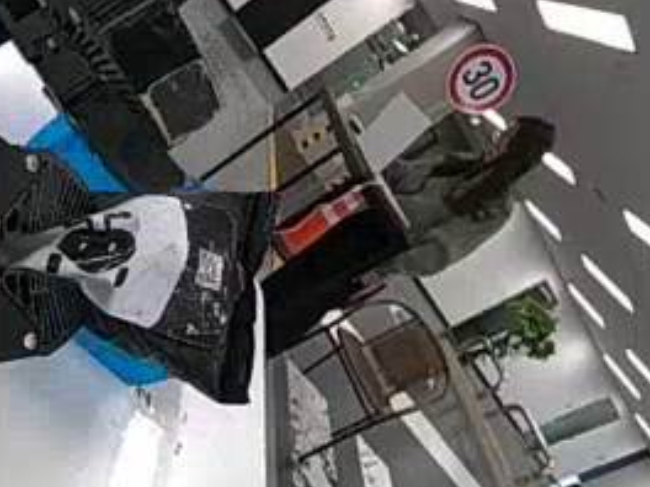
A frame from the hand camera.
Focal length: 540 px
Which is at less depth: the surface at 424,352 or the surface at 629,116? Tell me briefly. Looks like the surface at 424,352.
Can you tell if the surface at 380,338 is closer to the camera than the surface at 594,453? Write 1 for yes and 0 for no. 1
How far from the camera would you say the surface at 535,330 is? Report lengths in m. Tell me briefly. Close to 6.49 meters.
Between the surface at 629,116 and the surface at 597,355, what's the distance? Report lengths in m. Tell me briefly. Close to 3.51 meters.
What's the distance from my viewpoint to the surface at 636,227? Report lengths in m. Tell me briefly. About 4.68 meters.
From the camera, how far is the surface at 597,355? Report lengths in m. Tell me briefly. It's about 6.53 meters away.
How far apart, point to point, are the surface at 380,338 and the surface at 535,330? Report lengths in m. Tell me briefly. 4.41 meters or so.
